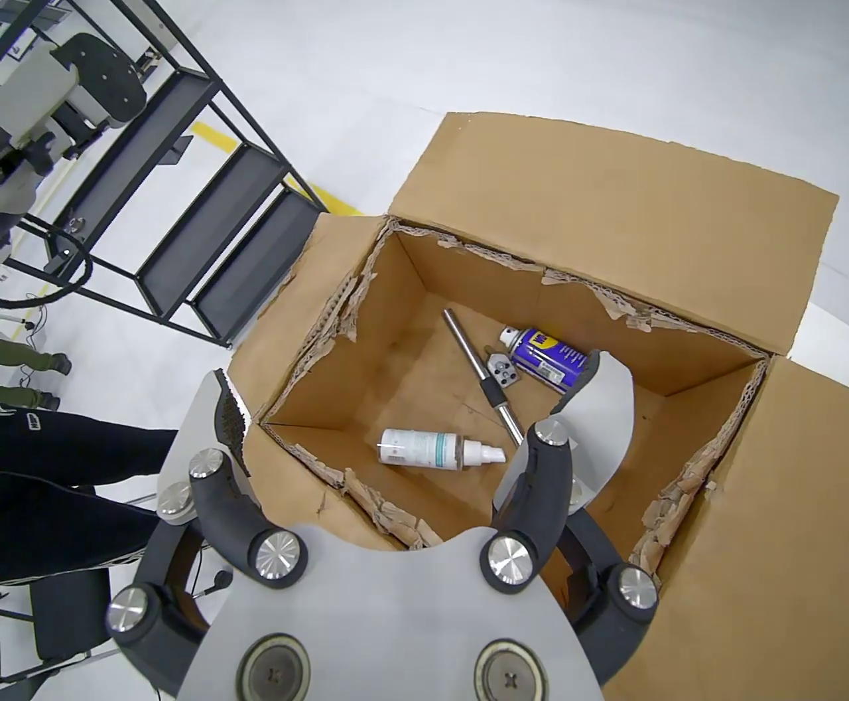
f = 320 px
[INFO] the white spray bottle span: 5 in.
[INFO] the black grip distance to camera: 14 in.
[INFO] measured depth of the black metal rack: 49 in.
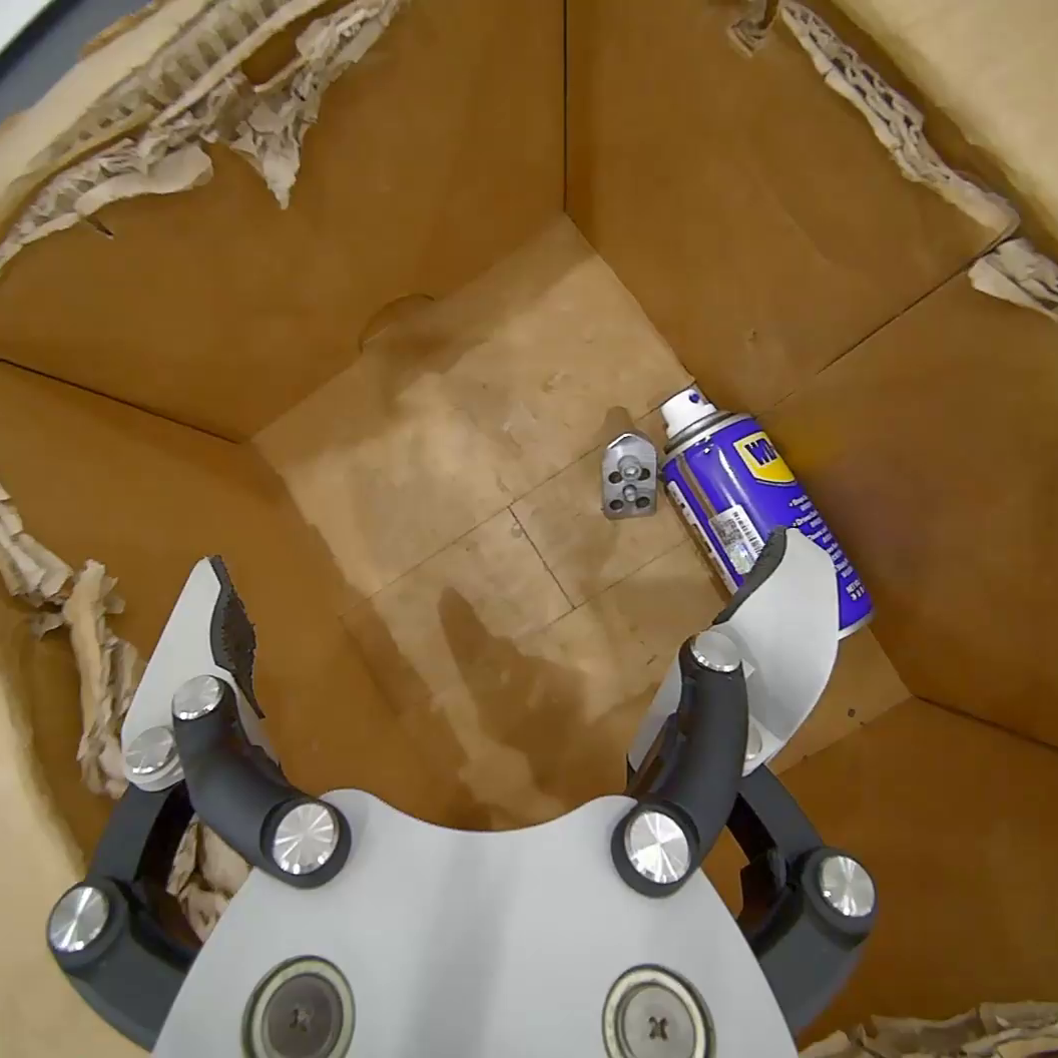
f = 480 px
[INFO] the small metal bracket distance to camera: 9 in.
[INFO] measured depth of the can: 7 in.
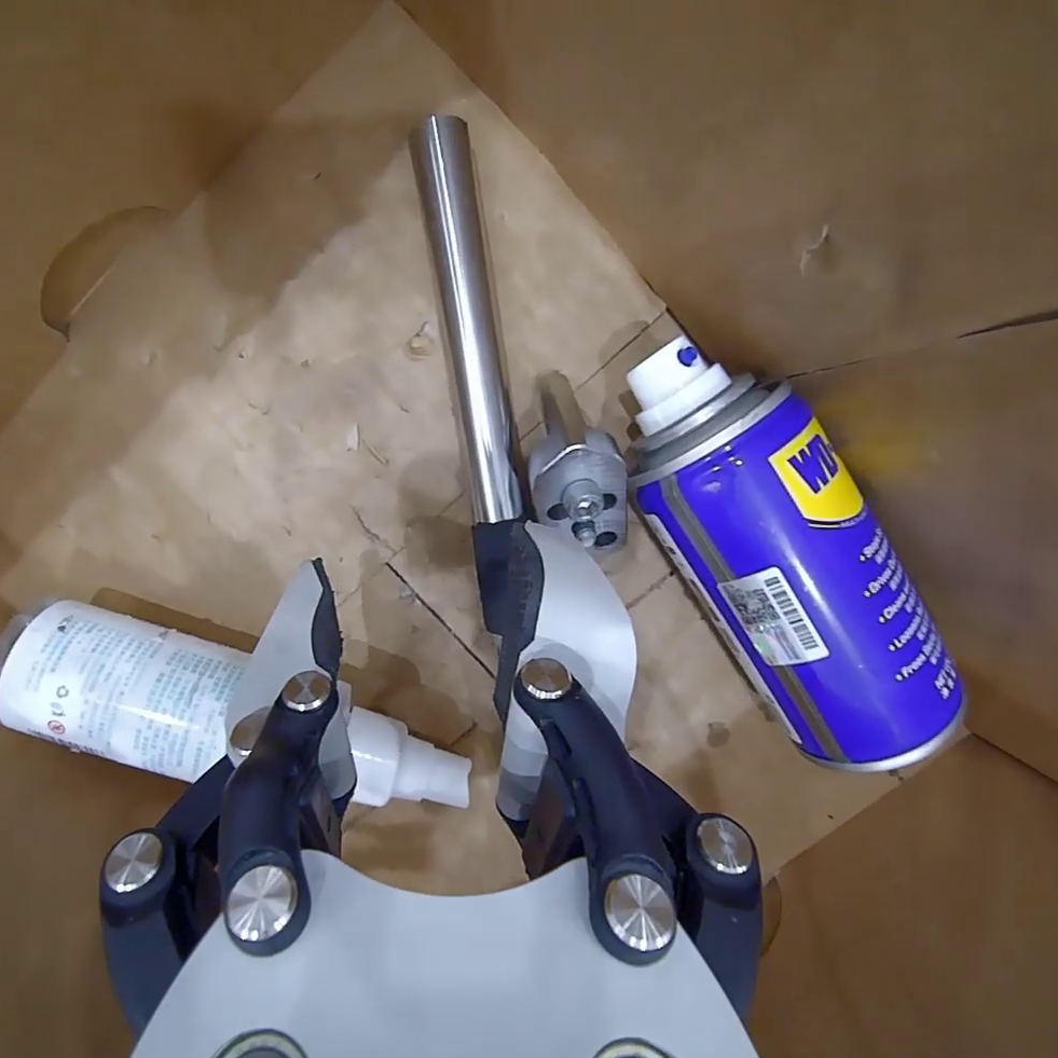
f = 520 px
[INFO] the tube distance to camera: 5 in.
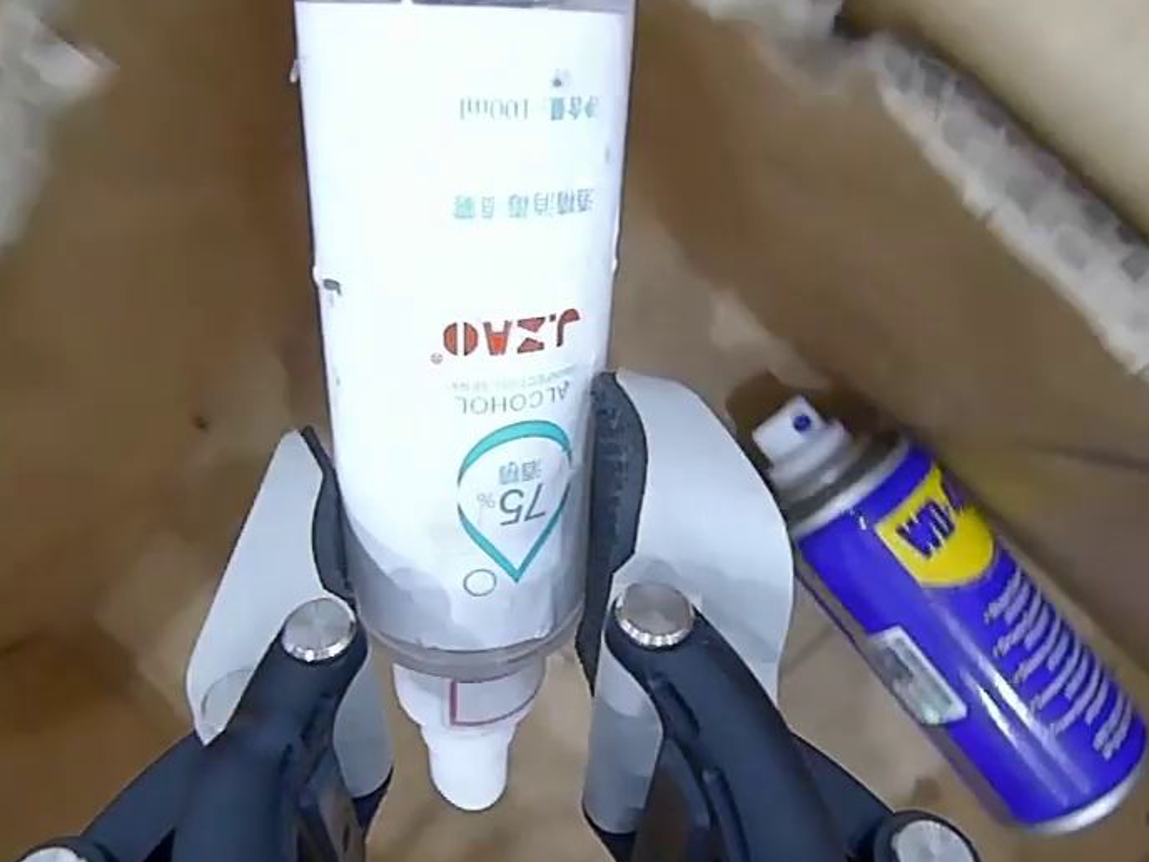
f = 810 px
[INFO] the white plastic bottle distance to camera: 4 in.
